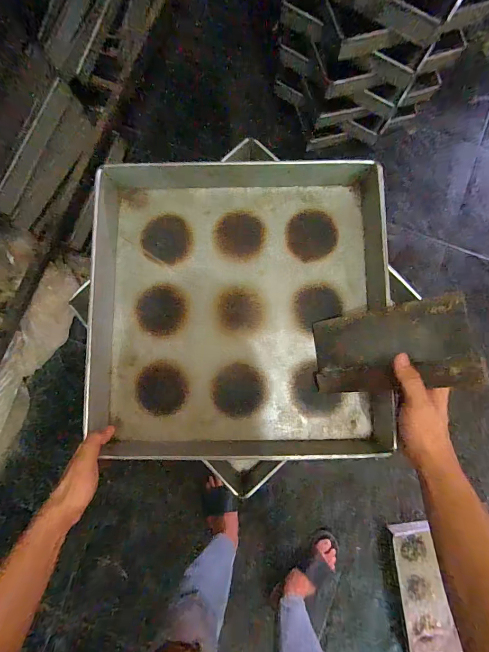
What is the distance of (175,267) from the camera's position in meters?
0.512

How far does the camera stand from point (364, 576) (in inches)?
41.43

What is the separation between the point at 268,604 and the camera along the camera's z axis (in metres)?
0.963

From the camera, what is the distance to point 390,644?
100.1cm

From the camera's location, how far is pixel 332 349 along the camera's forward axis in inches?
19.02

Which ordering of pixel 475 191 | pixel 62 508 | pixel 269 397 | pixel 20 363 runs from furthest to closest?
1. pixel 475 191
2. pixel 20 363
3. pixel 269 397
4. pixel 62 508

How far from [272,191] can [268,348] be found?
0.257 m

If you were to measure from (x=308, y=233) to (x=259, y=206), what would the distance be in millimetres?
90

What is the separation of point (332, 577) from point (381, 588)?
0.151 meters

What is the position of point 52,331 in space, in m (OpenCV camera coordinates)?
(-0.634, 0.017, 1.062)

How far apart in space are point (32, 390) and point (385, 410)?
3.556ft

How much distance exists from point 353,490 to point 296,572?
30.8 centimetres

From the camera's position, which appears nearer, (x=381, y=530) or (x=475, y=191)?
(x=381, y=530)

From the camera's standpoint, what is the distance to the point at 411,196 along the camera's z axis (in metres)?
1.260

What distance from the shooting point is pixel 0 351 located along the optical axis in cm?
95.4

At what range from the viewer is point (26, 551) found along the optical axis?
34.1 centimetres

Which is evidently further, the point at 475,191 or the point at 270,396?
the point at 475,191

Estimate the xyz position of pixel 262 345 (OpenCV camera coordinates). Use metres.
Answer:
(0.029, 0.031, 0.508)

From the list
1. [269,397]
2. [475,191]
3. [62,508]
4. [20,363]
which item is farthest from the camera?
[475,191]

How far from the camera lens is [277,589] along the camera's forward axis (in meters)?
0.982

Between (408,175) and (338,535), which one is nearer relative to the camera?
(338,535)

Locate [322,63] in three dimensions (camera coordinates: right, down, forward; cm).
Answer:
(22.7, -76.7, 92.8)

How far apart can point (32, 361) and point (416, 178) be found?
59.94 inches
